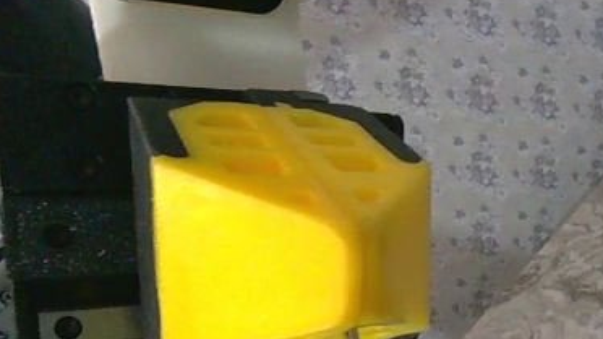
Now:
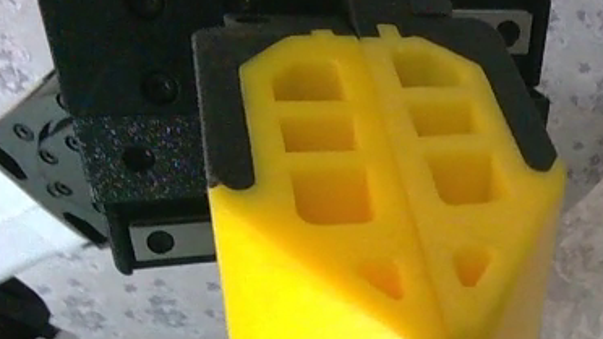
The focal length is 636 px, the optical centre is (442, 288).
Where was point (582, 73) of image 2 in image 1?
[459, 218]
